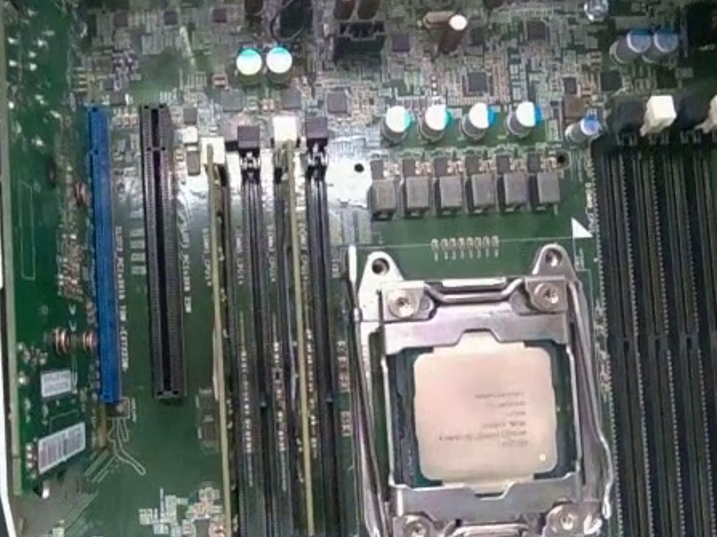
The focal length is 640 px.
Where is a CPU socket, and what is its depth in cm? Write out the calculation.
Position in the image: (483, 454)
Edges: (355, 417), (599, 397)
Apparent span = sqrt((599 - 355)^2 + (417 - 397)^2) = 245 px
Actual span ≈ 7.6 cm
Distance from the camera = focal length * actual span / apparent span = 640 * 7.6 / 245 = 19.9 cm
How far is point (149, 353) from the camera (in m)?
0.198
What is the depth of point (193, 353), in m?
0.198
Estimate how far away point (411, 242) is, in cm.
20.2
